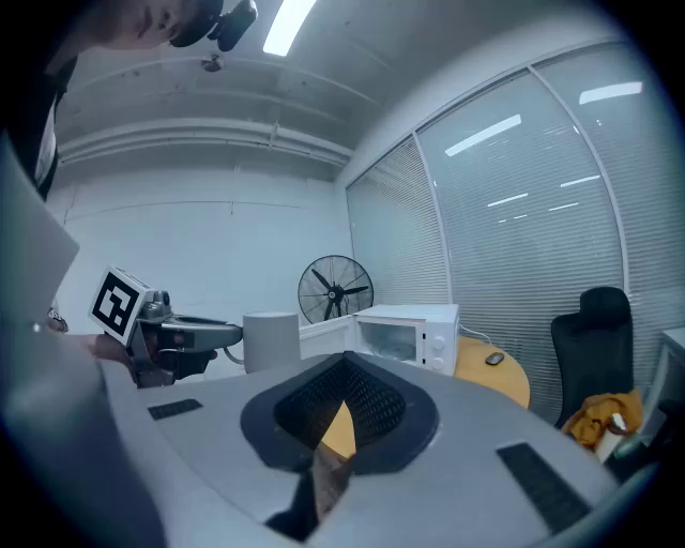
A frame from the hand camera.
Looking at this photo, is the spot at <262, 271> or the cup near <271, 339> farther from where the picture was taken?
the spot at <262, 271>
What's the length of the vector from the spot at <376, 262> to the cup near <271, 339>, in cm?
151 cm
Give the depth of the spot at <407, 152> relative to the camera. In cm, please.
119 cm
How far is the spot at <239, 322> from me, looking through this camera, in cm?
142 cm
What's the length of the vector from the spot at <452, 320> to the spot at <446, 306>, in cm?
24 cm
At what distance from the camera does the spot at <452, 320> appear, in cm?
47 cm
Tell which is farther away: the spot at <376, 262> or the spot at <446, 306>.
the spot at <376, 262>
